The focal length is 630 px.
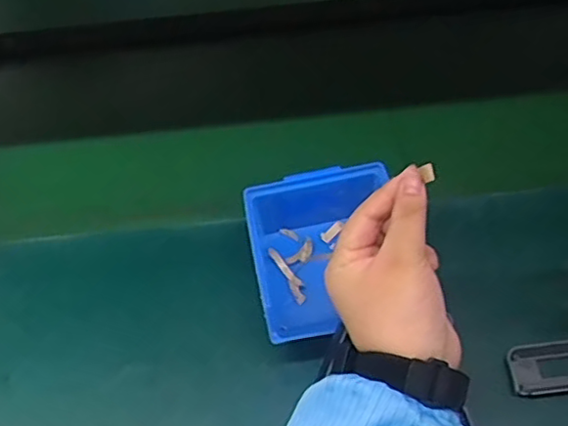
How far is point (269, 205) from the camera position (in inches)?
21.49

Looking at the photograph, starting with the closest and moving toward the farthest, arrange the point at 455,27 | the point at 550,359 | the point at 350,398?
the point at 350,398
the point at 550,359
the point at 455,27

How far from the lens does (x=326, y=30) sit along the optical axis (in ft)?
2.850

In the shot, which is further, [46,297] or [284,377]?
[46,297]

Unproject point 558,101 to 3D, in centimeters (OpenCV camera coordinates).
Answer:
(29.3, -11.9, 66.3)

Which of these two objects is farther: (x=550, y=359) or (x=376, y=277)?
(x=550, y=359)

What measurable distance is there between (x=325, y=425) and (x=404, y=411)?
4.7cm

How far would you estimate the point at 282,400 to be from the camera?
492 mm

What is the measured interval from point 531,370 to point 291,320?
0.620 feet

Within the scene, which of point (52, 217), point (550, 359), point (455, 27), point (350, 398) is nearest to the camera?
point (350, 398)

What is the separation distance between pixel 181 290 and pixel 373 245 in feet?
0.677

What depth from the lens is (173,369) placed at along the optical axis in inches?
20.44

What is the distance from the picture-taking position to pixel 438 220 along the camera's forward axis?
547mm

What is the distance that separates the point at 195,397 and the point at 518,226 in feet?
1.026

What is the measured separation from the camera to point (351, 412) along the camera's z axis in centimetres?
35.1

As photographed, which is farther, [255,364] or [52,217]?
[52,217]

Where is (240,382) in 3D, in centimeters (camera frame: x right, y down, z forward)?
(-3.4, 13.4, 50.4)

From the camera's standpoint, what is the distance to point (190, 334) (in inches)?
20.98

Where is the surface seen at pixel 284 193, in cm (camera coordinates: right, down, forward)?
(0.0, -1.6, 53.8)

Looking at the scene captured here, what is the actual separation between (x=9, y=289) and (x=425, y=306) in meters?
0.389

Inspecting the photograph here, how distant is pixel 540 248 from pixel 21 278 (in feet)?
1.501

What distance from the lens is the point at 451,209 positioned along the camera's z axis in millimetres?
562

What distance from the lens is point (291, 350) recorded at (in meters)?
0.505
